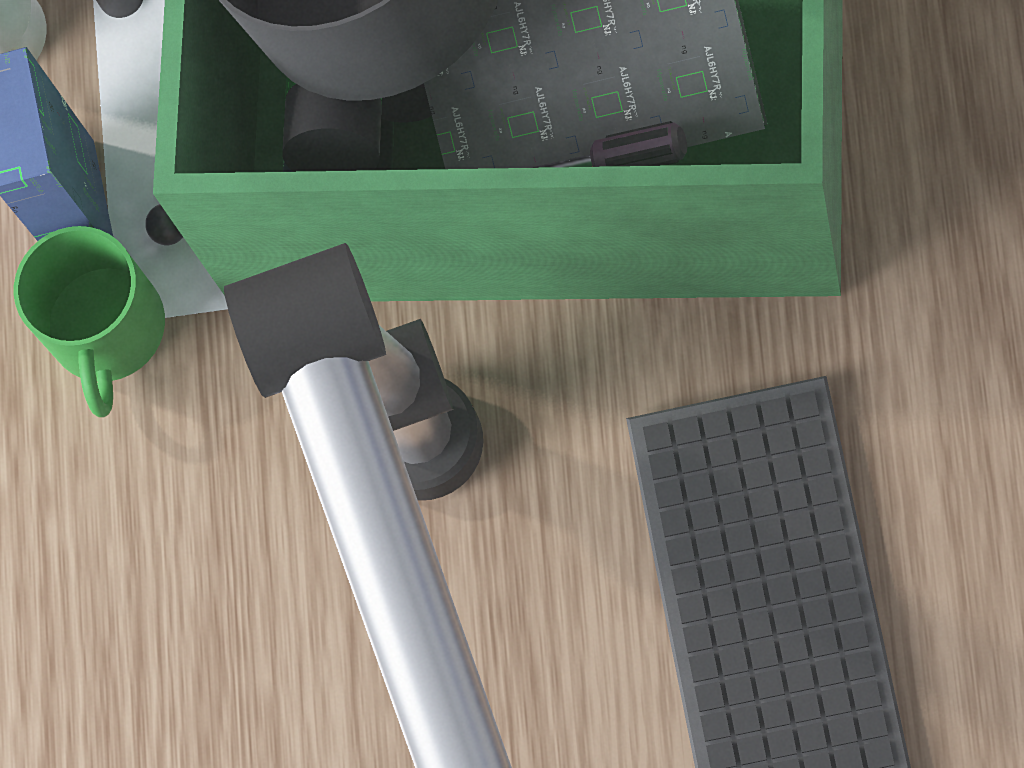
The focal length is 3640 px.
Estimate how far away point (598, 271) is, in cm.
229.9
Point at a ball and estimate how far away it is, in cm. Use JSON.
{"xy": [161, 227], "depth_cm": 238.1}
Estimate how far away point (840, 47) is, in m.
2.356
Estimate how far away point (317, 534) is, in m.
2.337
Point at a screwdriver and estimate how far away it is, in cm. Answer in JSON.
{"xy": [634, 148], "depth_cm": 224.9}
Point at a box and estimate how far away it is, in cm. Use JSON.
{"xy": [45, 153], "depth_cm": 224.7}
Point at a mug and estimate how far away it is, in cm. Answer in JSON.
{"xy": [90, 308], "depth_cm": 239.6}
